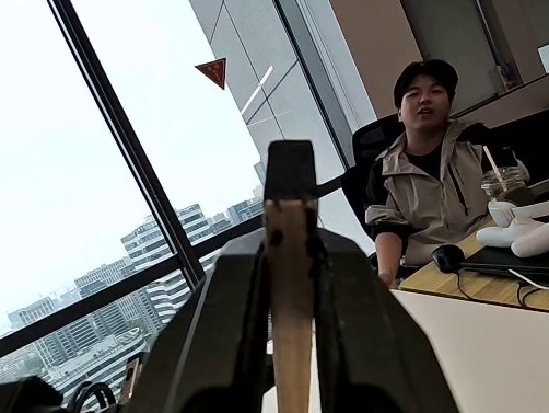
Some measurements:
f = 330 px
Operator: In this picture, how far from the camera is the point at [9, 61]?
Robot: approximately 1.4 m
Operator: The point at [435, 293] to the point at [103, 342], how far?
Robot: approximately 1.4 m
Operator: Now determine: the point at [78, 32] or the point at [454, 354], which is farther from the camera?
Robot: the point at [78, 32]
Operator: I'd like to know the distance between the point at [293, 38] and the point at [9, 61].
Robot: approximately 1.4 m
